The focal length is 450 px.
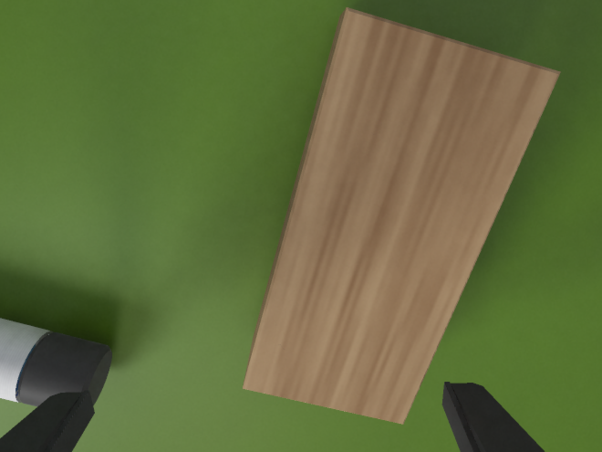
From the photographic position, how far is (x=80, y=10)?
88mm

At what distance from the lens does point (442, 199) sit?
0.080 metres

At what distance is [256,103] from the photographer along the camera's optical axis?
9.3 centimetres

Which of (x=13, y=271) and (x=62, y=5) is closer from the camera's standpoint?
(x=62, y=5)

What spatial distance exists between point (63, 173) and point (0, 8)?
3.3 centimetres

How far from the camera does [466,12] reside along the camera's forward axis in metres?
0.086

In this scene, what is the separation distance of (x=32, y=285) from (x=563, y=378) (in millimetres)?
135

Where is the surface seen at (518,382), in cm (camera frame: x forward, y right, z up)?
(11.7, 5.7, -4.1)

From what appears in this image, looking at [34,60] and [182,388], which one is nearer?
[34,60]

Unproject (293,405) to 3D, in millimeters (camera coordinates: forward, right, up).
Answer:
(122, -2, -48)

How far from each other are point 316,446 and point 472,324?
55mm

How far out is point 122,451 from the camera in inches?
5.07

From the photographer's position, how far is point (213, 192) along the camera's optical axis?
101mm

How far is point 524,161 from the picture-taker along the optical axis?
96 mm

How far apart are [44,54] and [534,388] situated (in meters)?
0.139

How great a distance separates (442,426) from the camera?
123 mm

